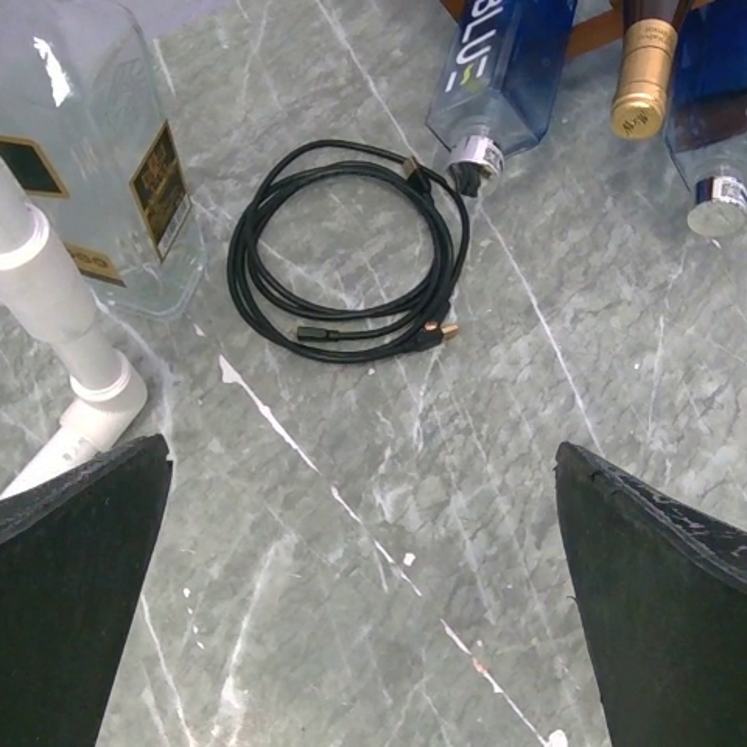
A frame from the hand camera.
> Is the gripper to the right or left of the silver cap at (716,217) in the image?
Left.
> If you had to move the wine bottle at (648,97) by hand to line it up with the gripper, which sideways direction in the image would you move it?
Left.
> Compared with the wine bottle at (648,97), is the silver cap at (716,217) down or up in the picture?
Down.
